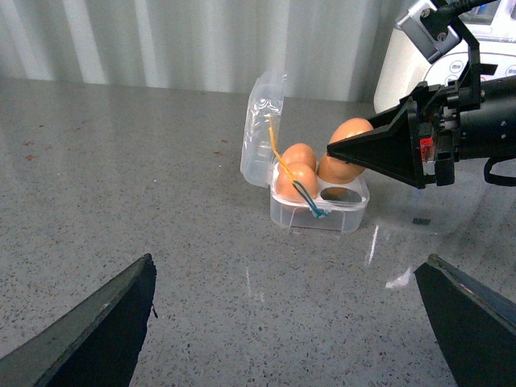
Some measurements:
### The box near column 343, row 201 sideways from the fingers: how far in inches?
Right by 3.0 in

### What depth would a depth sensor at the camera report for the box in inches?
12.5 in

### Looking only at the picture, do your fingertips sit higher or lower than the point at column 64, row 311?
Higher

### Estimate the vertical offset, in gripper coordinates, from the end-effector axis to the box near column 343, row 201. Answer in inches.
Down by 3.7 in

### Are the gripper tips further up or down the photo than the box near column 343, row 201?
Down

